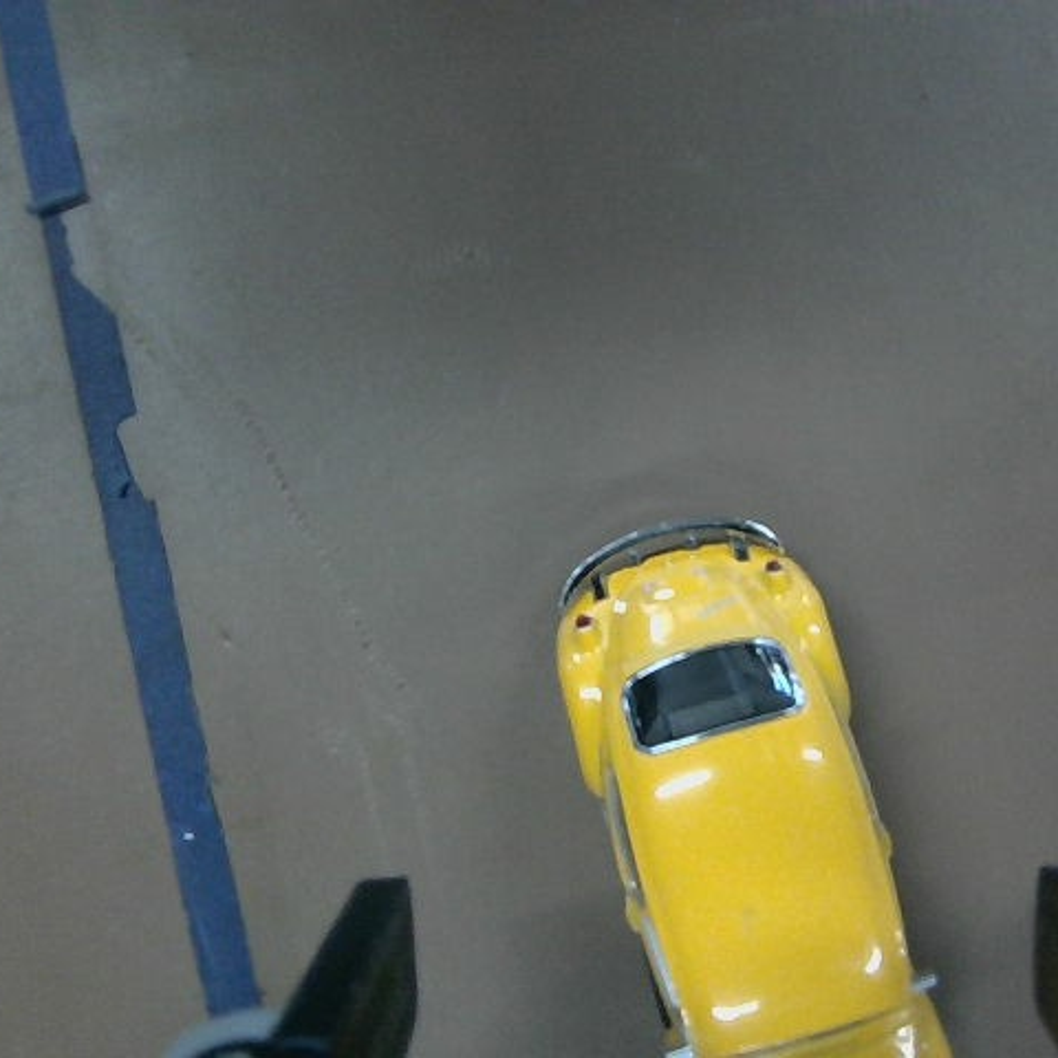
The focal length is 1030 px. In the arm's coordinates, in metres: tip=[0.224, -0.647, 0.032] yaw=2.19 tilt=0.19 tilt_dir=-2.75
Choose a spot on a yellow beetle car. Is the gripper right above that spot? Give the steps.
Yellow beetle car: pixel (735, 818)
Spot straight below the gripper: (716, 898)
Offset right in the picture ≈ 0.002 m
Offset up in the picture ≈ 0.013 m
Picture right, in the arm's axes = (cos(yaw), sin(yaw)) = (cos(2.19), sin(2.19)) = (-0.580, 0.814)
Picture up, in the arm's axes = (-sin(yaw), cos(yaw)) = (-0.814, -0.580)
Move = offset right * picture right + offset up * picture up = 0.002 * (-0.580, 0.814) + 0.013 * (-0.814, -0.580) = (-0.012, -0.006) m
Target = tip + move = (0.224, -0.647) + (-0.012, -0.006) = (0.212, -0.653) m
Distance to move = sqrt((-0.012)^2 + (-0.006)^2) = 0.013 m
Lined up (within 0.02 m)? 0.013 < 0.02, so yes
